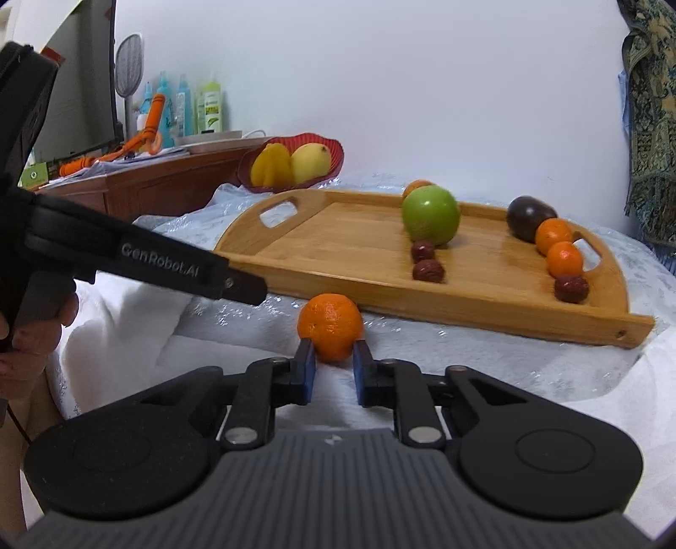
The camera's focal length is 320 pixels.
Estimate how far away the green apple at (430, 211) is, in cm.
29.9
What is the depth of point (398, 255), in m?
0.28
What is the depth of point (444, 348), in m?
0.18
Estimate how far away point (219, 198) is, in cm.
52.0
